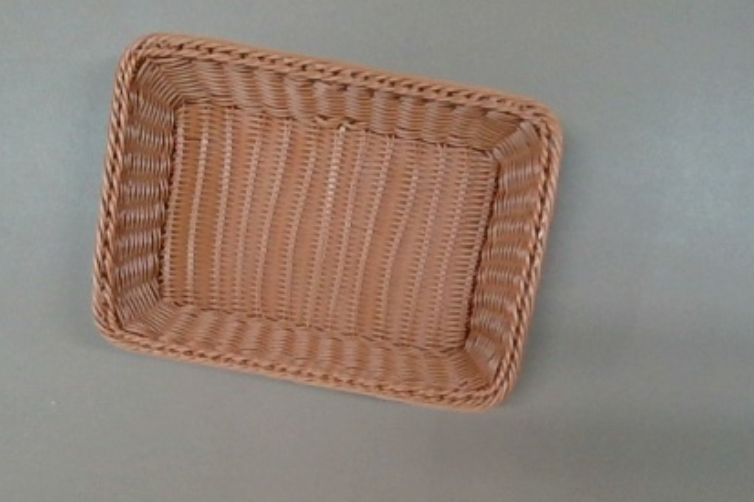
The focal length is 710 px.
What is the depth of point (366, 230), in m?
0.604
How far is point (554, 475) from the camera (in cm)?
63.9
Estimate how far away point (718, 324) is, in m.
0.614
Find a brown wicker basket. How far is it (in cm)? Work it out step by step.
Position in the image: (316, 221)
Edge pixels: (104, 182), (539, 263)
Span in pixels = √((539 − 104)² + (263 − 182)²) = 442 px
Physical span ≈ 34.2 cm
Distance from the camera = focal length × physical span ÷ span in pixels = 710 × 34.2 ÷ 442 = 54.9 cm
